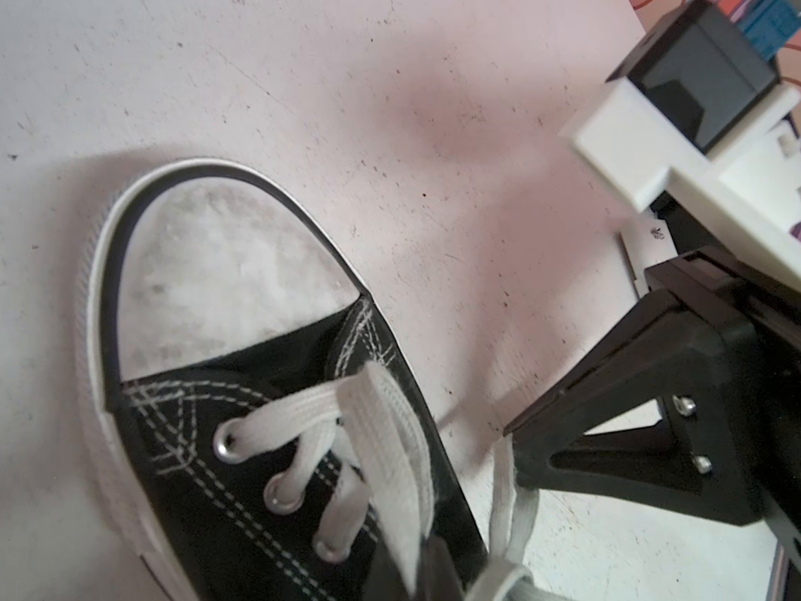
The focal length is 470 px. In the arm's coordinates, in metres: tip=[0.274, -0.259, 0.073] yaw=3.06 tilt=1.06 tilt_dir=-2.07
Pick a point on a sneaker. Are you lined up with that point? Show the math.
Sneaker: at (278, 482)
Going straight down, the gripper lands at: (345, 563)
Error right in the image: about -0.019 m
Error up in the image: about 0.016 m
Image right, in the arm's axes = (cos(yaw), sin(yaw)) = (cos(3.06), sin(3.06)) = (-0.997, 0.082)
Image up, in the arm's axes = (-sin(yaw), cos(yaw)) = (-0.082, -0.997)
Move = error right * image right + error up * image up = -0.019 * (-0.997, 0.082) + 0.016 * (-0.082, -0.997) = (0.018, -0.018) m
Goal = tip + move = (0.274, -0.259) + (0.018, -0.018) = (0.292, -0.277) m
Length of the move = sqrt(0.018^2 + (-0.018)^2) = 0.025 m
Lined up (within 0.02 m)? 0.025 >= 0.02, so no
